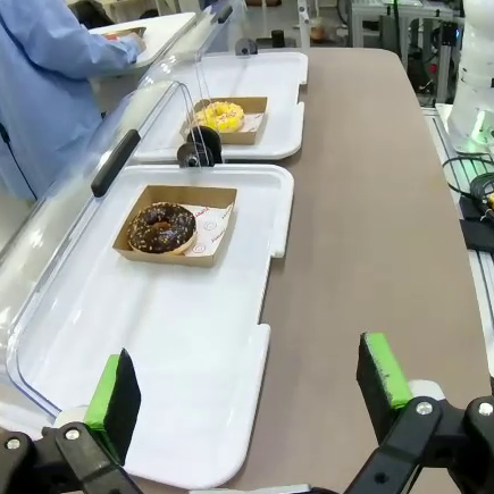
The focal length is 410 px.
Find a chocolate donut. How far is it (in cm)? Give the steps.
Position in the image: (162, 229)
Endpoints: (130, 228), (195, 228)
Size in pixels = 195 - 130 = 65 px
Actual size: about 8.8 cm
Distance = focal length * actual size / size in pixels = 410 * 8.8 / 65 = 55.5 cm
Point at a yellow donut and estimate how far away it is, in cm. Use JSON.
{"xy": [222, 116], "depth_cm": 72.3}
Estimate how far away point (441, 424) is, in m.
0.085
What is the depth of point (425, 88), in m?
2.391
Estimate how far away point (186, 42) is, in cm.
62.2
